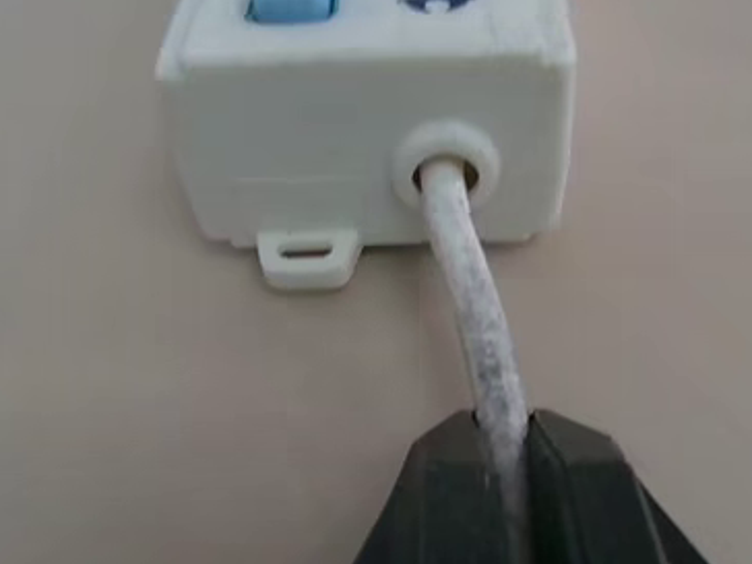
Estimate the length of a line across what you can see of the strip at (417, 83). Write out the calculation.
Physical size ≈ 5.8 cm
Endpoints: (162, 83), (573, 83)
Size in pixels = 573 - 162 = 411 px
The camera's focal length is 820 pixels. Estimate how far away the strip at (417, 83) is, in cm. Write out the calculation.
Distance = focal length × physical size / size in pixels = 820 × 5.8 / 411 = 11.6 cm
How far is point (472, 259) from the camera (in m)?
0.10
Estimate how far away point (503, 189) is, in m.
0.12
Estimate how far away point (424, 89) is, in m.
0.11
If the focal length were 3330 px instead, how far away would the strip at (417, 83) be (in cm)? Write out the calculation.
Distance = focal length × physical size / size in pixels = 3330 × 5.8 / 411 = 47.0 cm
